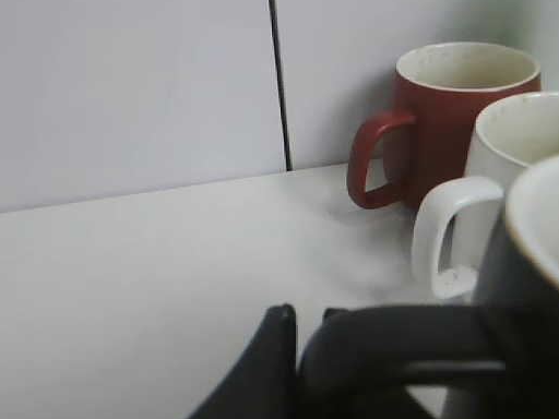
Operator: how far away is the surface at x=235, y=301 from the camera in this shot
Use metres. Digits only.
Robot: 0.275
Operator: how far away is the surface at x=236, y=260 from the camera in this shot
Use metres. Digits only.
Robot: 0.304
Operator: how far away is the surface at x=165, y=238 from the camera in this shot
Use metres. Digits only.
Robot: 0.328
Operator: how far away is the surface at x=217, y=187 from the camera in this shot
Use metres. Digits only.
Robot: 0.373
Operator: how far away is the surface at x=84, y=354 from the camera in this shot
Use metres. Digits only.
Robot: 0.256
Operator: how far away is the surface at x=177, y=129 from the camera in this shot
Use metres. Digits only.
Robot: 0.358
